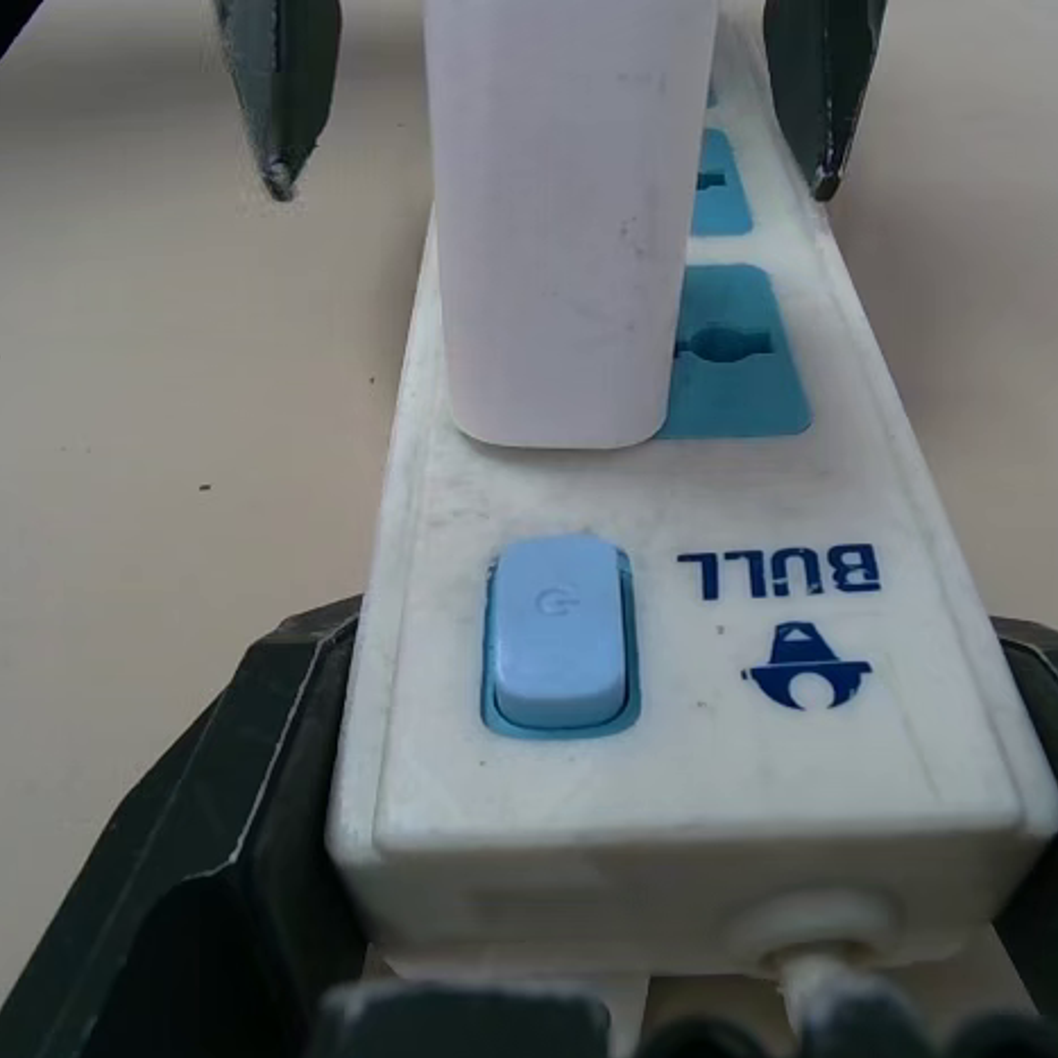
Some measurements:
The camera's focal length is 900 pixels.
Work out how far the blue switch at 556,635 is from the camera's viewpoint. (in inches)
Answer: about 2.9 in
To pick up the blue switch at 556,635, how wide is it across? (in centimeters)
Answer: about 1.2 cm
